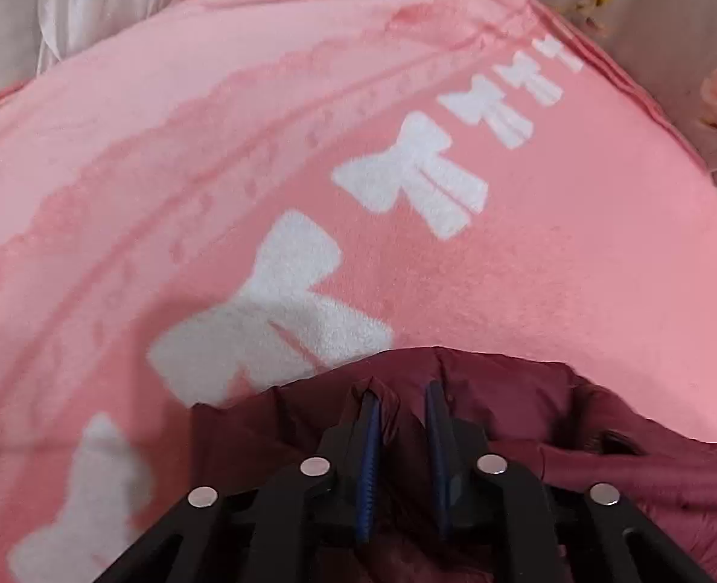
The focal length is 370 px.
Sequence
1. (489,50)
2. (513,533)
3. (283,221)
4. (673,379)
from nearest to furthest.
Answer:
(513,533), (283,221), (673,379), (489,50)

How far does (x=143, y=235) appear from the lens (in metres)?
0.179

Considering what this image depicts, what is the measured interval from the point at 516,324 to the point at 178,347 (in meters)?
0.189

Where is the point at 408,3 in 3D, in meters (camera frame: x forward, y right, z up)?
(0.341, 0.048, 0.343)

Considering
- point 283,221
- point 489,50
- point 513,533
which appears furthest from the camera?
point 489,50

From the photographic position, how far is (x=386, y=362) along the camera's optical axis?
162 millimetres

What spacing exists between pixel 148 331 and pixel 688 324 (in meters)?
0.449

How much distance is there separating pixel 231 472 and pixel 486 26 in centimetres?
53.7

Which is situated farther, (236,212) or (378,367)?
(236,212)

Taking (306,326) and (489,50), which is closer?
(306,326)

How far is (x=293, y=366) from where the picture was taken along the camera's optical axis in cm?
17.0

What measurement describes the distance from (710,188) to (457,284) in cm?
61.5

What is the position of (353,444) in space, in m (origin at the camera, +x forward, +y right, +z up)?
(0.087, -0.002, -0.038)

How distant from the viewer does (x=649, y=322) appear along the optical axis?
249 millimetres

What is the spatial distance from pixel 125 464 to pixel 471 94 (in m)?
0.399

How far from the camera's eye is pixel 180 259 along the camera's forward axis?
0.588 feet

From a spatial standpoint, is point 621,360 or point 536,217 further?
point 536,217

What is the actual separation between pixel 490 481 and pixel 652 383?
258 millimetres

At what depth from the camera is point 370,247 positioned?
21.0 centimetres

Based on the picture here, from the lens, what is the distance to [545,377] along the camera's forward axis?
0.533 feet

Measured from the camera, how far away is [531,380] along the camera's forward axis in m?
0.159

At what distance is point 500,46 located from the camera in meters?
0.391

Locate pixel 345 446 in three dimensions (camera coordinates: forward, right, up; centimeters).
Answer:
(8.6, -0.4, -3.8)
